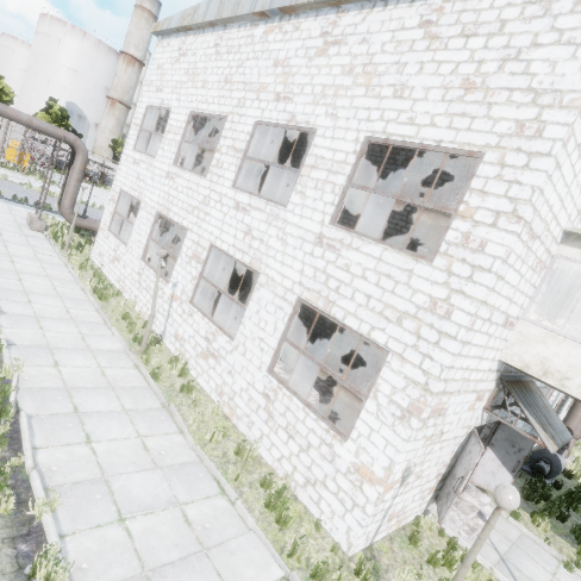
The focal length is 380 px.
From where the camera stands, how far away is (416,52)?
26.8 ft

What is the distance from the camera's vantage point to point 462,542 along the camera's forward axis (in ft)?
28.6

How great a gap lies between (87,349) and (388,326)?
28.0 feet

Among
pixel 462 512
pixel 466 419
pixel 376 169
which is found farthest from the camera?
pixel 376 169

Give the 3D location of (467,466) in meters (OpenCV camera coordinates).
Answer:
(4.13, 4.10, 8.50)

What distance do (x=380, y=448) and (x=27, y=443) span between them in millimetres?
6344

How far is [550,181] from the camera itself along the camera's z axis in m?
6.22

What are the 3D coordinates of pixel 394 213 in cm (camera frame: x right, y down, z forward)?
(516, -373, 1871)

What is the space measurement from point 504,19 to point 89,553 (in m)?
11.1

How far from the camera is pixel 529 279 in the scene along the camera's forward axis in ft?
24.5

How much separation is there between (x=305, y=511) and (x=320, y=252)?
18.8 feet

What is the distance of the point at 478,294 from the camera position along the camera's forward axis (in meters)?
6.36

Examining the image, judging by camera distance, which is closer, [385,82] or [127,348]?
[385,82]

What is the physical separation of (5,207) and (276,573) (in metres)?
25.3

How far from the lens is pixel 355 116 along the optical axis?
29.7ft

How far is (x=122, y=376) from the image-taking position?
10309mm

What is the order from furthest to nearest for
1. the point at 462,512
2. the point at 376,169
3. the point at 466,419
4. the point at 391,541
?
the point at 376,169
the point at 462,512
the point at 466,419
the point at 391,541

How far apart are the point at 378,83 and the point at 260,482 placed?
9216 millimetres

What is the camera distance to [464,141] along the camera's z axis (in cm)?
704

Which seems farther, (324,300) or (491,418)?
(491,418)

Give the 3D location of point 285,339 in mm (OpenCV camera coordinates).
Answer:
(-114, 1246, 9419)

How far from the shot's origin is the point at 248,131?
12050mm

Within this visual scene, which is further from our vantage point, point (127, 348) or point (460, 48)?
point (127, 348)
